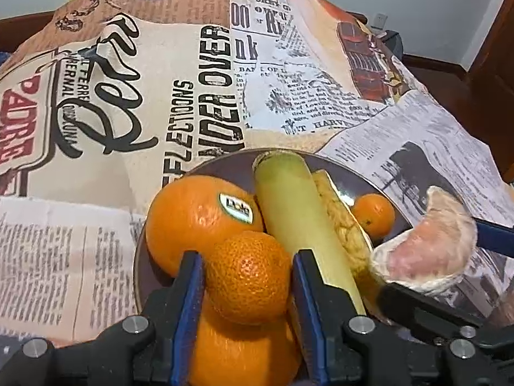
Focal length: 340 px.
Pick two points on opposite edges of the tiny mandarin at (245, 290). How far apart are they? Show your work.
Physical span ≈ 3.5 cm
Edges: (244, 324), (249, 232)
Apparent span = √((249 − 244)² + (324 − 232)²) = 92 px
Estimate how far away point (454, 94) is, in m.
1.854
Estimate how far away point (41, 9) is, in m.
1.103
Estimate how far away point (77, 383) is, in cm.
6.1
